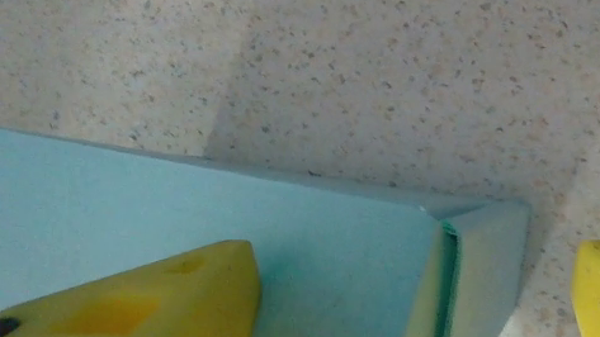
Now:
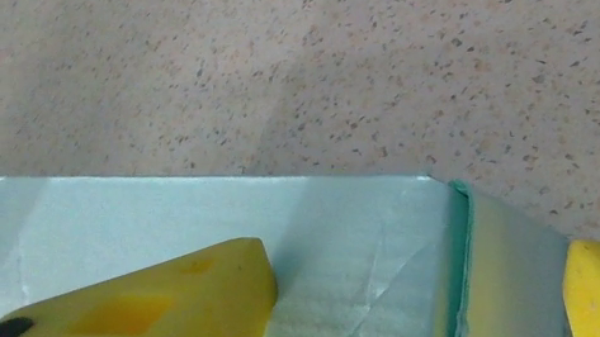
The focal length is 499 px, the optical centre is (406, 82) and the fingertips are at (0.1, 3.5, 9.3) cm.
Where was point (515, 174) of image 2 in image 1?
[464, 96]
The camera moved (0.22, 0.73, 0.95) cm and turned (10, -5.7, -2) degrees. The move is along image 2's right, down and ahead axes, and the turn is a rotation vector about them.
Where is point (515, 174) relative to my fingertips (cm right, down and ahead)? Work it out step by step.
Match in image 1: (464, 96)
Lens distortion: small
With the camera's turn undone = (464, 96) rotated by (-10, 5.7, 2) degrees = (515, 189)
Disparity in y = 189 − 174 = 15 px
Pixels from centre = 189 − 82 = 107 px
Depth = (focal length × move down − pixels from centre × move ahead) ÷ disparity = (499 × 0.73 − 107 × 0.95) ÷ 15 = (364.27 − 101.65) ÷ 15 = 262.62 ÷ 15 = 17.5 cm
Right of the camera = (x − centre x) × depth ÷ focal length = (515 − 406) × 17.5 ÷ 499 = 3.8 cm
Down from the camera = (y − centre y) × depth ÷ focal length = (174 − 82) × 17.5 ÷ 499 = 3.2 cm
From the fingertips = (right, down, depth) − fingertips = (3.8, 3.2, 17.5) − (0.1, 3.5, 9.3) = (3.7, -0.3, 8.2) cm
Between the fingers? no
